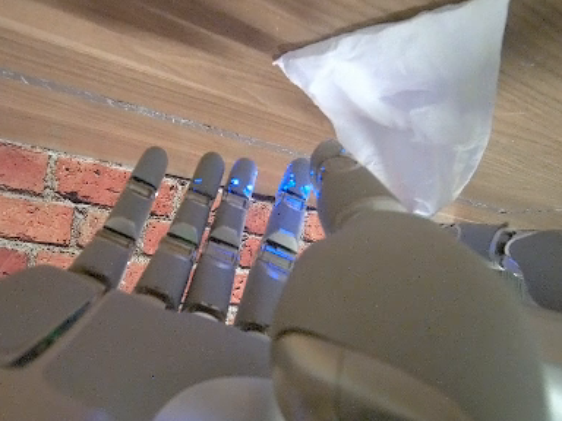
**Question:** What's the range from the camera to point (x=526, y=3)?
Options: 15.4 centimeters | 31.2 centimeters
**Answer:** 15.4 centimeters

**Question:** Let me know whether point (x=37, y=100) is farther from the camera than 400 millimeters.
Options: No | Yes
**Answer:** No

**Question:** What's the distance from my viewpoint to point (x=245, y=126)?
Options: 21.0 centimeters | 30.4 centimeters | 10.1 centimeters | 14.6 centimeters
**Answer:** 30.4 centimeters

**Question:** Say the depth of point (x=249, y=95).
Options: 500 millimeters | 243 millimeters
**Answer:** 243 millimeters

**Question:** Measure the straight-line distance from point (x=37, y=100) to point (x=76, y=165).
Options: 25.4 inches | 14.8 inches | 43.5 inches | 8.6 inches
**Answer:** 8.6 inches

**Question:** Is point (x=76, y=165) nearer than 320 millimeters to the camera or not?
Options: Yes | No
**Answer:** No

